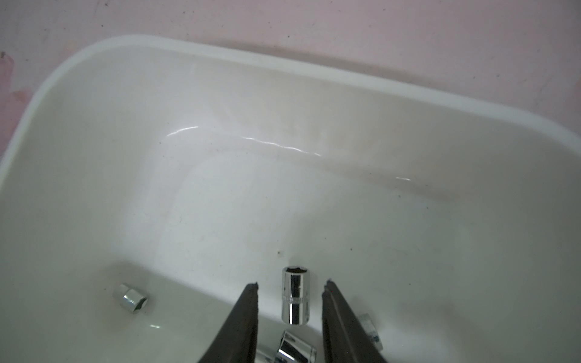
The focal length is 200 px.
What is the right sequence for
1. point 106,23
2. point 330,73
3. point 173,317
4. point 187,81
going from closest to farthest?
point 330,73 → point 187,81 → point 173,317 → point 106,23

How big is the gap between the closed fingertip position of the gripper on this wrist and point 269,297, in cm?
4.3

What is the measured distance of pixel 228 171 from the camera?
146 millimetres

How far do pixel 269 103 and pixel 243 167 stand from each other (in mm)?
53

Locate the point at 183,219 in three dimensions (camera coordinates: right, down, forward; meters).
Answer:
(-0.073, 0.027, 0.144)

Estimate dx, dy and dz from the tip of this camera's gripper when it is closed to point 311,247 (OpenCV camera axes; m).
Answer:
(0.016, -0.009, 0.038)

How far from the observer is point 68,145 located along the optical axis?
106mm

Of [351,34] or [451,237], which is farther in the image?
[351,34]

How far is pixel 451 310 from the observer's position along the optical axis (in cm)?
12.1

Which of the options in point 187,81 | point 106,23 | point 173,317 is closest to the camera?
point 187,81

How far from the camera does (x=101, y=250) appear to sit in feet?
0.436

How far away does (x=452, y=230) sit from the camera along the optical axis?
12.5 centimetres

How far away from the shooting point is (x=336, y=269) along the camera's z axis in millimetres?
130

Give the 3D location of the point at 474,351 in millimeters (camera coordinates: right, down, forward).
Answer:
(110, 94, 118)

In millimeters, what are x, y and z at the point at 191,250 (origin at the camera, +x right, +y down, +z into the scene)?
(-66, 46, 140)

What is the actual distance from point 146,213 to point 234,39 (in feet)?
0.461

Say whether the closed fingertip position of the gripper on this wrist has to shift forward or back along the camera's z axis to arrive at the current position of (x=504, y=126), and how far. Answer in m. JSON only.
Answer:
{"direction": "back", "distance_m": 0.019}

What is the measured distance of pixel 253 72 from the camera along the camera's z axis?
8.8 cm

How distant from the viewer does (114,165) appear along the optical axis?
0.129 metres

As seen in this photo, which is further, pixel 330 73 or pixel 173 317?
pixel 173 317

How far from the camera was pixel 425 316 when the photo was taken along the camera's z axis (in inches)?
4.77

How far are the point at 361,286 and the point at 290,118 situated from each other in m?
0.105

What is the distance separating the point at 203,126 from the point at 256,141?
0.043 m

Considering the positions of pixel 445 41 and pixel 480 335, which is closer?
pixel 480 335

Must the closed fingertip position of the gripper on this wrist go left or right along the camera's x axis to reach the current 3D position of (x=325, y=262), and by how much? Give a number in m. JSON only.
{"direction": "right", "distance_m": 0.024}

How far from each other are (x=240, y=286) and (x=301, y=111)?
0.110 metres

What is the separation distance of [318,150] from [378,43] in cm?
8.9
